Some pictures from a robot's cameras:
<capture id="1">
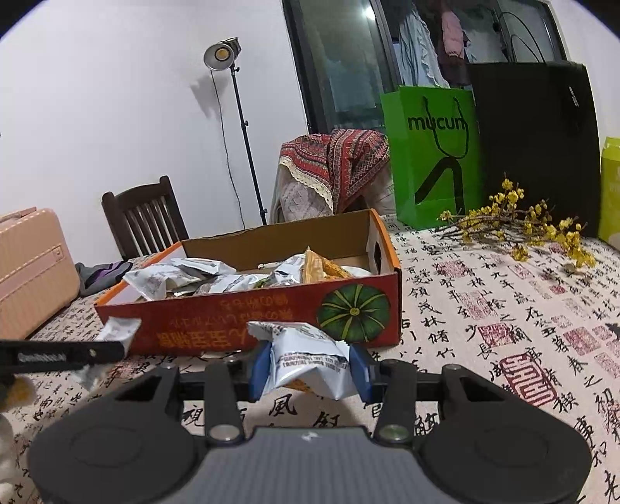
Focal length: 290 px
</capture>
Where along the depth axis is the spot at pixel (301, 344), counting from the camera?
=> The spot at pixel (301, 344) sits about 5.3 inches away.
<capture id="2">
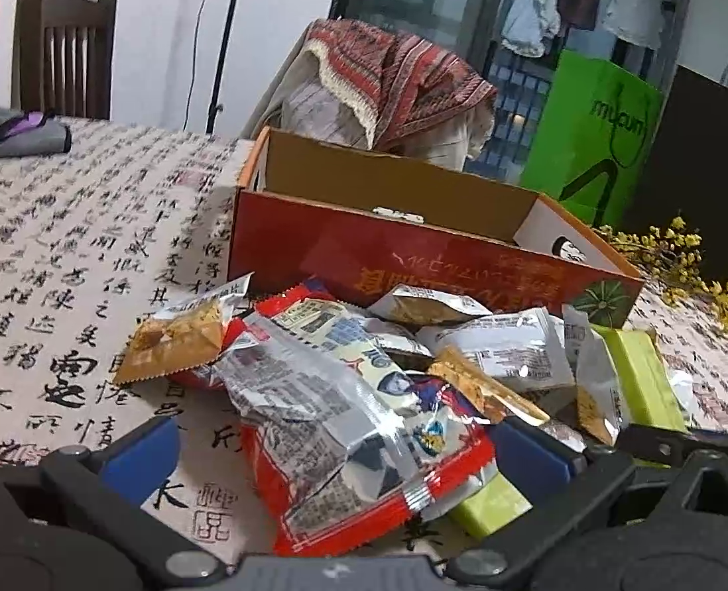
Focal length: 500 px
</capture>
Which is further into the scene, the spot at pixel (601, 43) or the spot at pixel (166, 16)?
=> The spot at pixel (601, 43) is more distant.
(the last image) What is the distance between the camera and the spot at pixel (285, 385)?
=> I'd say 7.5 inches.
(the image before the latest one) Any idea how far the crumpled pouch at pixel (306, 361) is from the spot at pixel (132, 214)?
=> Looks like 42.1 inches.
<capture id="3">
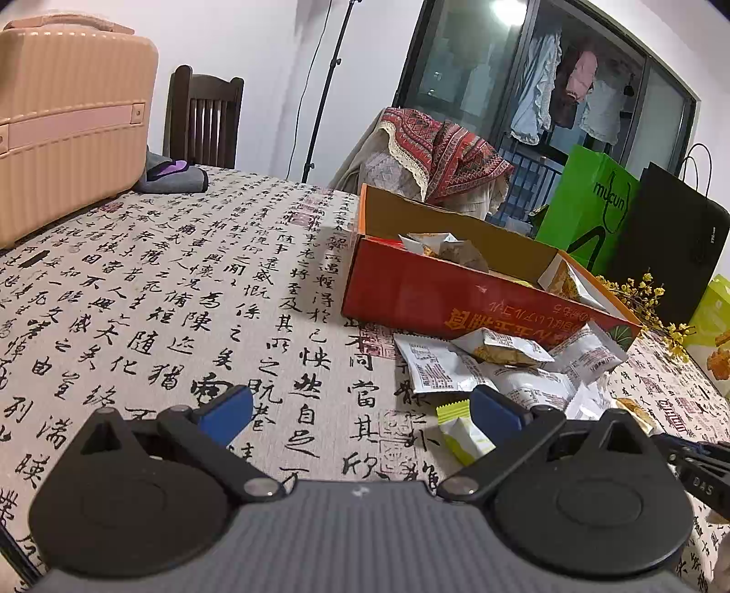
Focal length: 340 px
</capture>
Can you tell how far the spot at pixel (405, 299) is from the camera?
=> Depth: 10.6 inches.
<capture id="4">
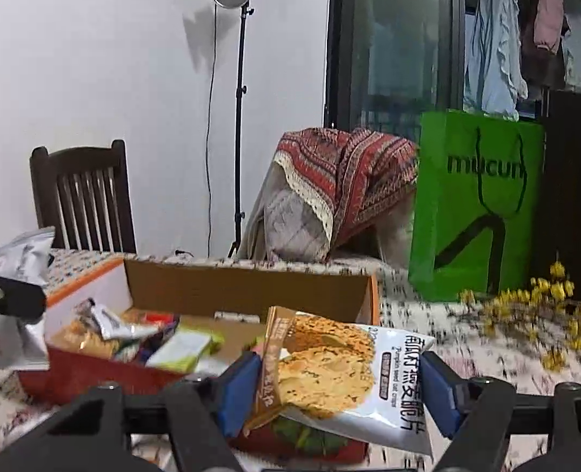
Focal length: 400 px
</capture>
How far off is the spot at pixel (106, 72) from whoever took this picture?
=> The camera is 45.2 inches from the spot at pixel (106, 72).
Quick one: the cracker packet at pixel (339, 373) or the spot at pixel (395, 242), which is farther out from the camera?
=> The spot at pixel (395, 242) is the more distant one.
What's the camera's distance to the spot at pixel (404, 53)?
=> The camera is 74.1 inches from the spot at pixel (404, 53).
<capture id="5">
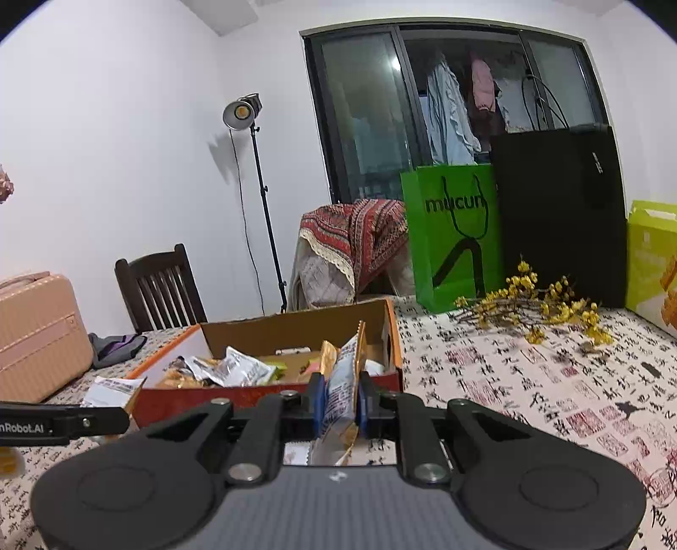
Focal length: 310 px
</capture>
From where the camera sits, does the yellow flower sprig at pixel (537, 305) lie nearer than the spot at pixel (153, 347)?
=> Yes
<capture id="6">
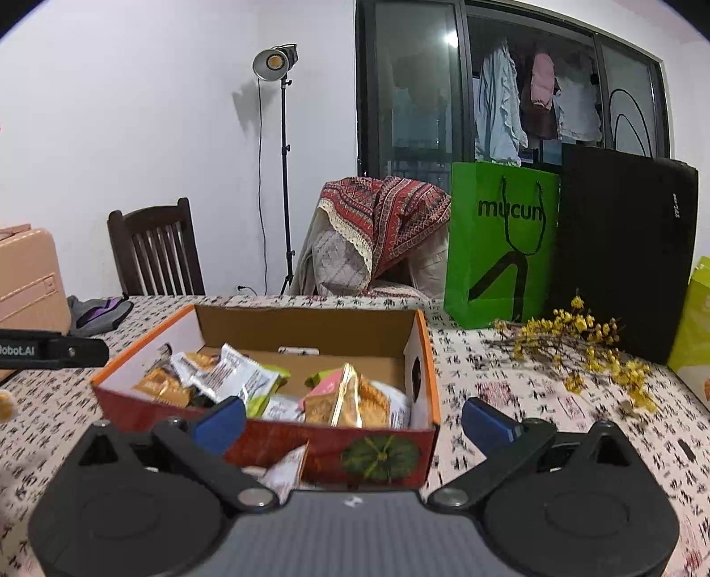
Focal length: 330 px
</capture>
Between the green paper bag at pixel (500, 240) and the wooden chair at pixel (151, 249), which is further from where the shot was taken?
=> I'd go with the wooden chair.
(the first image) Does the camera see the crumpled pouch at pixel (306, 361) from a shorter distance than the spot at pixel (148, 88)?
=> Yes
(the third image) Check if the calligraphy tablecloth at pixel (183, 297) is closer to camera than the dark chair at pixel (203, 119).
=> Yes
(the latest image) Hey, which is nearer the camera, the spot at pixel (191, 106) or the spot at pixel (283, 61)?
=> The spot at pixel (191, 106) is closest.
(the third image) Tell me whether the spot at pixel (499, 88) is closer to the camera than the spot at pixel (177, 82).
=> No
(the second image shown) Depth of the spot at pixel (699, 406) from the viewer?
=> The spot at pixel (699, 406) sits about 13.8 inches away.
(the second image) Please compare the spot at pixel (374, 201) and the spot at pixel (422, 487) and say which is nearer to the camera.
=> It looks like the spot at pixel (422, 487) is nearer.
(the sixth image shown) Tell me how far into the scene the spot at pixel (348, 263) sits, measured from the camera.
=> Somewhere near 43.5 inches.
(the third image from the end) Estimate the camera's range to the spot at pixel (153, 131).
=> I'd say 58.8 inches.
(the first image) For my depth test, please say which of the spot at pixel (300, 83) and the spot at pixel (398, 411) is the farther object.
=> The spot at pixel (300, 83) sits farther back.
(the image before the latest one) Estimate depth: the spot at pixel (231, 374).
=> That's 13.7 inches.
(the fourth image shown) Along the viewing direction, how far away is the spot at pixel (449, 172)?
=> 19.6 inches or so.
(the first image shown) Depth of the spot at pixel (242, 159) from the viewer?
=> About 65.2 inches.
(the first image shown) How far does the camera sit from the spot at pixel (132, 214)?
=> Somewhere near 35.9 inches.
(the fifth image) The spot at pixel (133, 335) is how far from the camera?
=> Approximately 28.8 inches.
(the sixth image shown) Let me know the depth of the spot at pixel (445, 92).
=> I'd estimate 68.7 inches.
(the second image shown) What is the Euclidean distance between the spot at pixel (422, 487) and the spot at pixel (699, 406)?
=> 12.8 inches or so.
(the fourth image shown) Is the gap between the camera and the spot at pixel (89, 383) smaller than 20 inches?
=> Yes
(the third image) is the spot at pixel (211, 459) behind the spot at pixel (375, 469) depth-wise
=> No
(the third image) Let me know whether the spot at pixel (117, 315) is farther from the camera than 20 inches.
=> No
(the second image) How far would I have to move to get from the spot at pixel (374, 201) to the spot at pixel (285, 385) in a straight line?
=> Around 15.0 inches.
